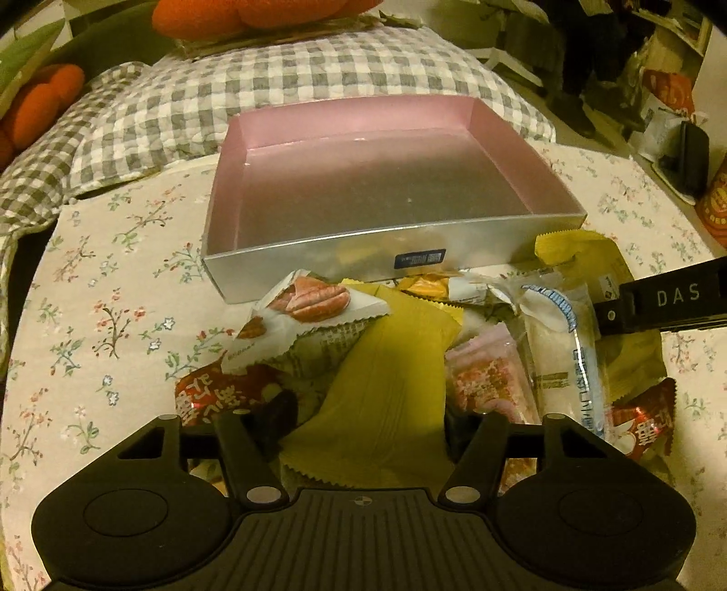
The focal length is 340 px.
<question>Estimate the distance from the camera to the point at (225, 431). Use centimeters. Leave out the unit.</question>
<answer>8.5</answer>
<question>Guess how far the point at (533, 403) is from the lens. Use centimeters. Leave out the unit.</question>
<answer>14.8</answer>
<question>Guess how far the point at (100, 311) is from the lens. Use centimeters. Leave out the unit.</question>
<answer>19.9</answer>
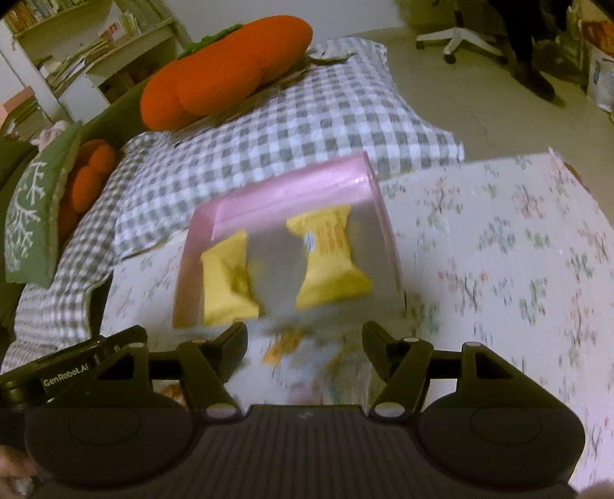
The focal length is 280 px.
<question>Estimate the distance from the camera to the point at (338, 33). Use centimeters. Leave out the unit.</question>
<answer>155.2</answer>
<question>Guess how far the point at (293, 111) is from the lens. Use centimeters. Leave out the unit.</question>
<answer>38.7</answer>
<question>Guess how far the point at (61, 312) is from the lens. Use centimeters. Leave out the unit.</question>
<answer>36.7</answer>
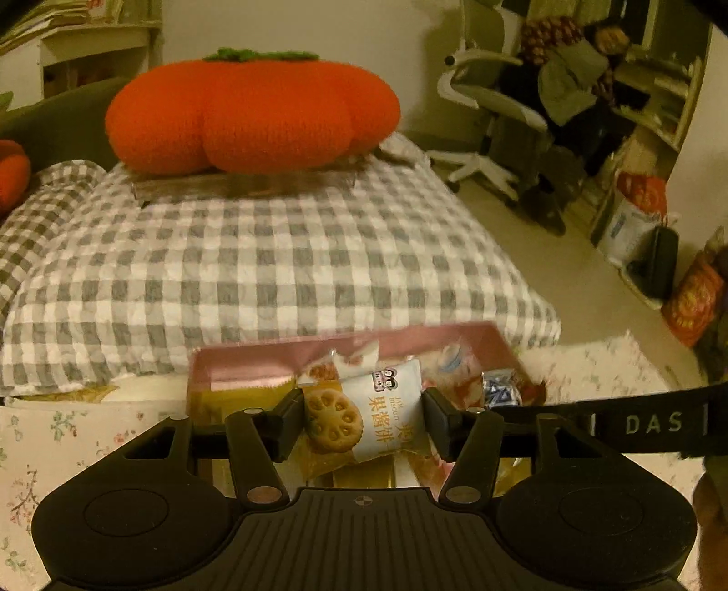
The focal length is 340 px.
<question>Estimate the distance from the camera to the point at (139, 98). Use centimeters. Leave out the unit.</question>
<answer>23.2</answer>
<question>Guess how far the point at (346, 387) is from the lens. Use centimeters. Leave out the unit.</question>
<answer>14.7</answer>
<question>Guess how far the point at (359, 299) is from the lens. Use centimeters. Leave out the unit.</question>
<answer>27.1</answer>
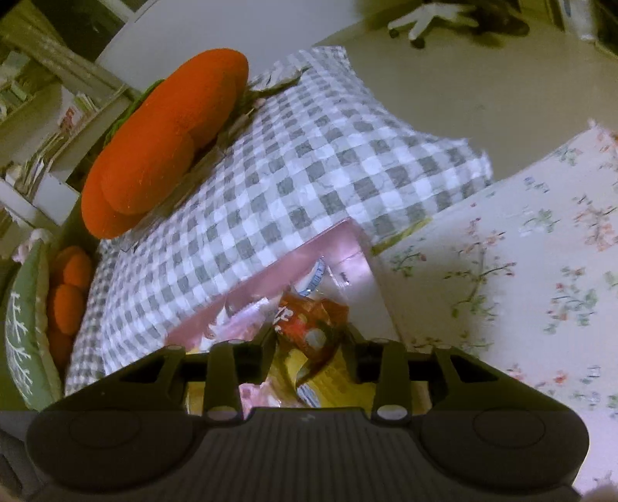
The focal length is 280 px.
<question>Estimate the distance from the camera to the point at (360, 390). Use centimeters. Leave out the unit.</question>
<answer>15.7</answer>
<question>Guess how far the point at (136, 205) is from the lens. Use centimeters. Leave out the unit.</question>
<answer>32.0</answer>
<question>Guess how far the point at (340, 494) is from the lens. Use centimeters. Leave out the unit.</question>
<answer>3.4</answer>
